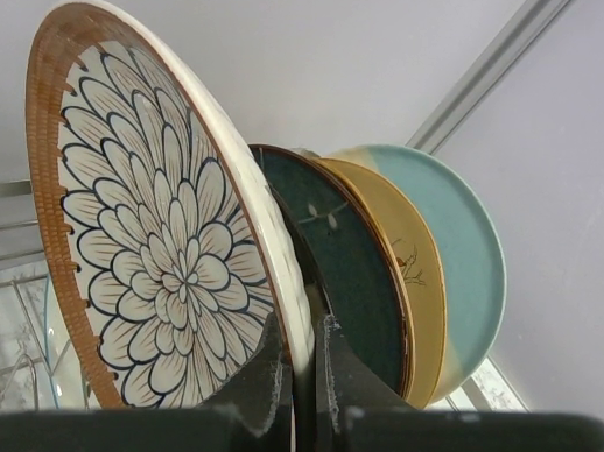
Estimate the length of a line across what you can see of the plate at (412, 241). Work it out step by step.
Physical size ≈ 13.2 cm
Edge pixels: (362, 167), (440, 372)
Size in pixels = √((440 - 362)² + (372 - 167)²) = 219 px
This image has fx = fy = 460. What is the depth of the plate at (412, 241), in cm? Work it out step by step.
Depth = focal length × physical size / size in pixels = 460 × 13.2 / 219 = 27.7 cm
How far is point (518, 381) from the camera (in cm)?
59.4
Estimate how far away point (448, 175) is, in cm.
32.1
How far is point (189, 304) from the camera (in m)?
0.196
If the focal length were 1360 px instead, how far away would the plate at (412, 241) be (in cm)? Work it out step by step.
Depth = focal length × physical size / size in pixels = 1360 × 13.2 / 219 = 82.0 cm
